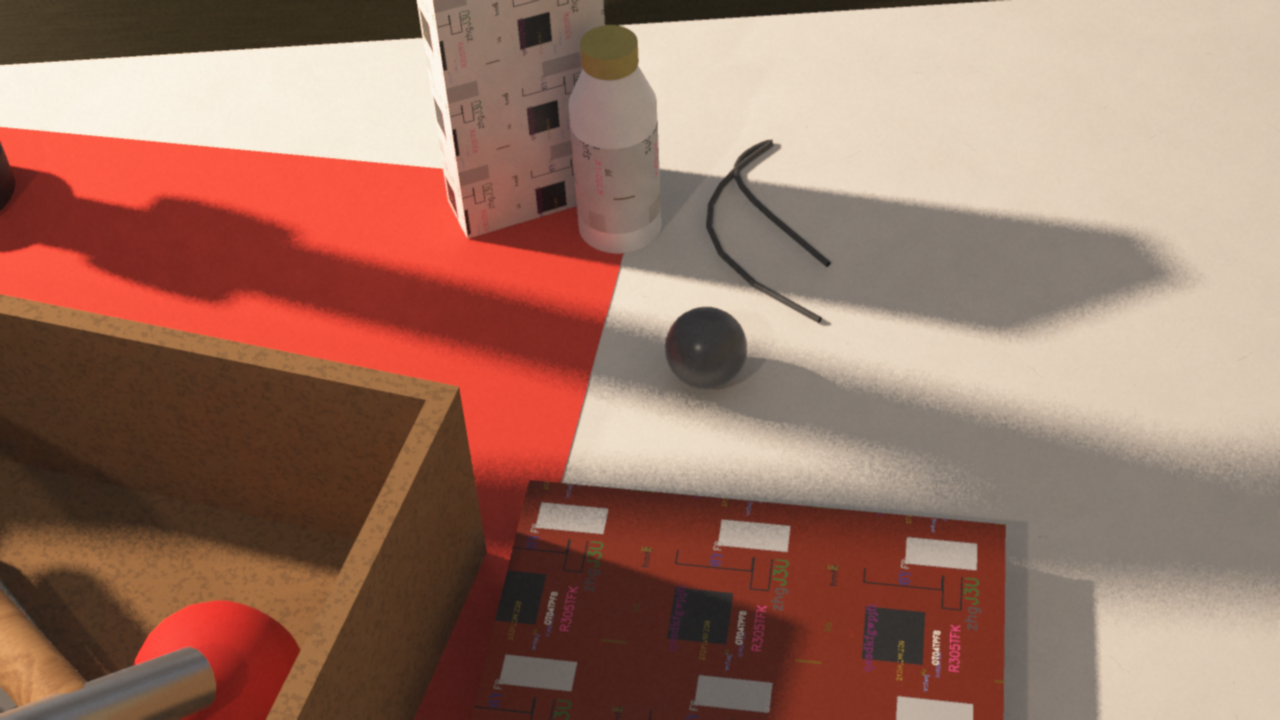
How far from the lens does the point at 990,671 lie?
2.536 feet

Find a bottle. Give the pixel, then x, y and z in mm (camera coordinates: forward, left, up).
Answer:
(615,144), at (939, 13, 114)

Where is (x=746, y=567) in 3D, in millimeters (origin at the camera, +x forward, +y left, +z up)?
(816, -49, -95)

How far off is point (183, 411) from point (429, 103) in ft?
1.101

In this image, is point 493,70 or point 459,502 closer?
point 459,502

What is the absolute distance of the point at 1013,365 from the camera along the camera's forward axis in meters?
0.930

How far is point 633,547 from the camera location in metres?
0.826

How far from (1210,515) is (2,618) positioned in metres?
0.551

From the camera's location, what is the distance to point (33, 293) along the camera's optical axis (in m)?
0.993

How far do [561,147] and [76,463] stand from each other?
0.310 m

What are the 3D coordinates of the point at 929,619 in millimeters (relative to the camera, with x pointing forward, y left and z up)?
(793, -129, -116)

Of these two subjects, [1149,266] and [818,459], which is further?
[1149,266]

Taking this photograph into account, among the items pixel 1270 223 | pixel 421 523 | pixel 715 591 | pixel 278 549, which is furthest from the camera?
pixel 1270 223

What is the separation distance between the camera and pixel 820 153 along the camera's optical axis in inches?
41.35

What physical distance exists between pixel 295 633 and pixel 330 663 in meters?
0.150

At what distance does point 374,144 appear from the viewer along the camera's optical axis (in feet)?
3.514

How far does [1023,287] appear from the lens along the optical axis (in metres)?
0.968

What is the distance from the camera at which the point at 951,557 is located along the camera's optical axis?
2.675 ft
